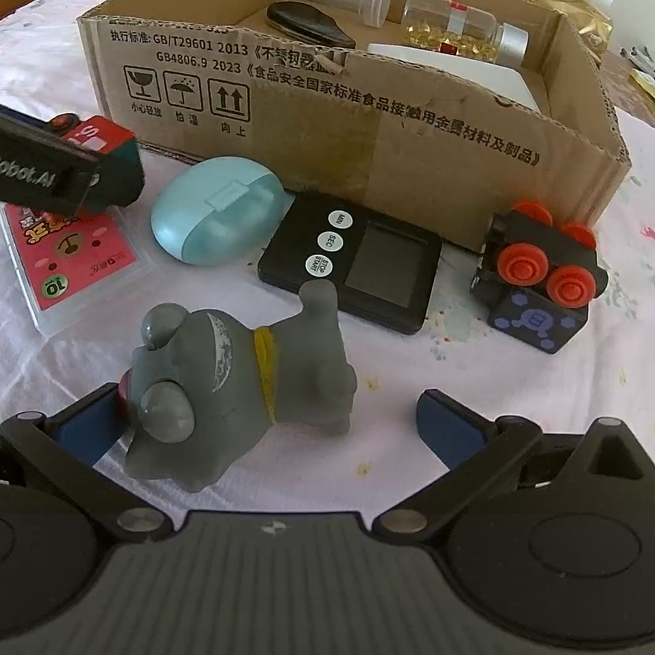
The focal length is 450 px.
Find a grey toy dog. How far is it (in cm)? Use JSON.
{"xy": [241, 374], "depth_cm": 10.9}
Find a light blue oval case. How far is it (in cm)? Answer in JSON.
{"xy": [216, 213], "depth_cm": 17.2}
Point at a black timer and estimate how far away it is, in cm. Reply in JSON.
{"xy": [365, 260], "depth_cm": 17.6}
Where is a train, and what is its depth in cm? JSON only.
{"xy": [103, 134], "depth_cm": 17.3}
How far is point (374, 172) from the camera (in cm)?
17.6
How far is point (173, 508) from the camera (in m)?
0.128
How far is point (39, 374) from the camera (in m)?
0.152
